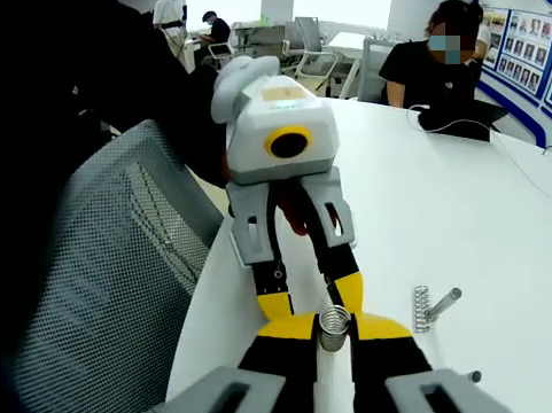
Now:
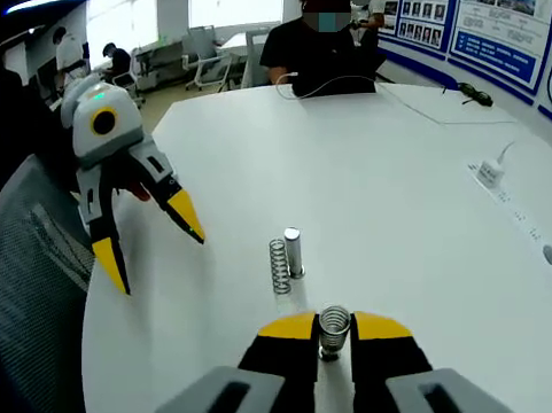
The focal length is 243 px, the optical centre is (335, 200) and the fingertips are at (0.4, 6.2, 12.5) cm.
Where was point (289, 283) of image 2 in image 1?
[426, 324]
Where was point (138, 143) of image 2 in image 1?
[318, 176]
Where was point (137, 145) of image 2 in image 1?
[316, 177]
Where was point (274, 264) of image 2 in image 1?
[415, 304]
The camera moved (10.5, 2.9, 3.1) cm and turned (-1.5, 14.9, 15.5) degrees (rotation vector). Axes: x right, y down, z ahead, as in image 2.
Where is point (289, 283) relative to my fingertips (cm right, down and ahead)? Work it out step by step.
In image 1: (426, 324)
Lens distortion: too large to triangulate
Depth by eye ≈ 20.5 cm
Right of the camera ≈ -4.0 cm
Down from the camera ≈ 7.4 cm
Offset = (right, down, depth) - fingertips = (-4.0, 7.4, 20.5) - (0.4, 6.2, 12.5) = (-4.4, 1.2, 8.0) cm
Would closing now pinch that exact spot? no
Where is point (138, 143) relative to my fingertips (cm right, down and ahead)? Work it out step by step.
In image 1: (318, 176)
Lens distortion: too large to triangulate
Depth by eye ≈ 17.6 cm
Right of the camera ≈ -19.4 cm
Down from the camera ≈ -5.6 cm
Offset = (right, down, depth) - fingertips = (-19.4, -5.6, 17.6) - (0.4, 6.2, 12.5) = (-19.8, -11.8, 5.1) cm
Would closing now pinch that exact spot? no
